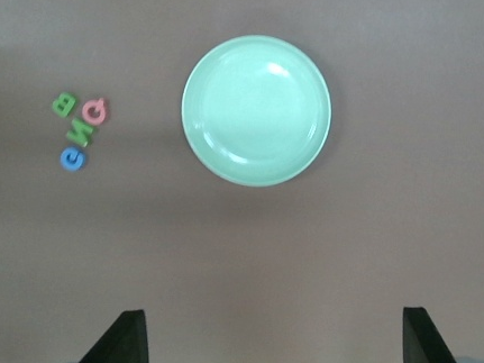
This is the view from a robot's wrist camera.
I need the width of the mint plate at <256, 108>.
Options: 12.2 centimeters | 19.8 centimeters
19.8 centimeters
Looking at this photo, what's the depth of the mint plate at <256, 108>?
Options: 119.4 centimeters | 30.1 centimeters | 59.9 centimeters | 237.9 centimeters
59.9 centimeters
